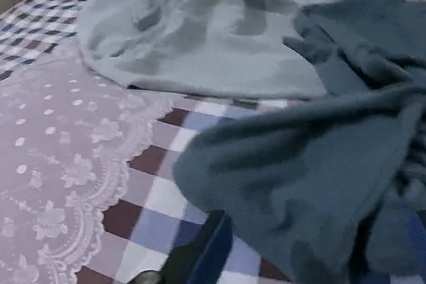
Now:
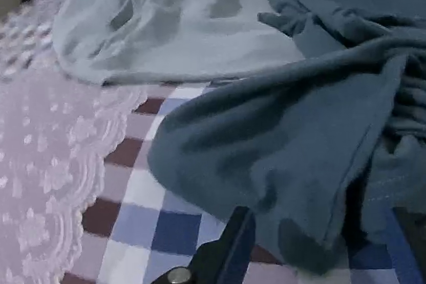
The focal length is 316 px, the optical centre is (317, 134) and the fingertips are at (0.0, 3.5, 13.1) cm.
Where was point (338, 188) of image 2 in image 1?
[350, 221]
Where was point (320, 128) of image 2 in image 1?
[337, 165]
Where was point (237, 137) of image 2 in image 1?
[261, 164]
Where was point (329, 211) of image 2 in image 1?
[340, 240]
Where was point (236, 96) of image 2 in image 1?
[263, 125]
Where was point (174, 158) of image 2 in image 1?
[202, 176]
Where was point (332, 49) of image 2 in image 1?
[354, 88]
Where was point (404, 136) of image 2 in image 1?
[413, 180]
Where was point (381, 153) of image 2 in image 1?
[391, 194]
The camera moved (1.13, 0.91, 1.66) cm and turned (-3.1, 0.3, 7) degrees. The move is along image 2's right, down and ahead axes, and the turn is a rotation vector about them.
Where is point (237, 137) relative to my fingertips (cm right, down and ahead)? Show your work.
In image 1: (261, 164)
Lens distortion: small
Corrected for the turn = (261, 164) rotated by (3.1, -0.3, -7) degrees = (263, 154)
Shift in x = 263 - 237 = 26 px
Pixels from centre = 263 - 317 = -54 px
Depth = (focal length * move right - pixels from centre * move ahead) / shift = (316 * 1.13 - (-54) * 1.66) / 26 = (357.08 - (-89.64)) / 26 = 446.72 / 26 = 17.2 cm
Right of the camera = (x - centre x) * depth / focal length = (237 - 317) * 17.2 / 316 = -4.4 cm
Down from the camera = (y - centre y) * depth / focal length = (137 - 134) * 17.2 / 316 = 0.2 cm
From the fingertips = (right, down, depth) - fingertips = (-4.4, 0.2, 17.2) - (0.0, 3.5, 13.1) = (-4.4, -3.3, 4.1) cm
Between the fingers? no
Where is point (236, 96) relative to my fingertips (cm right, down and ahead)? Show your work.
In image 1: (263, 125)
Lens distortion: too large to triangulate
Depth ~ 16.6 cm
Right of the camera = (x - centre x) * depth / focal length = (236 - 317) * 16.6 / 316 = -4.3 cm
Down from the camera = (y - centre y) * depth / focal length = (96 - 134) * 16.6 / 316 = -2.0 cm
From the fingertips = (right, down, depth) - fingertips = (-4.3, -2.0, 16.6) - (0.0, 3.5, 13.1) = (-4.3, -5.5, 3.5) cm
Between the fingers? no
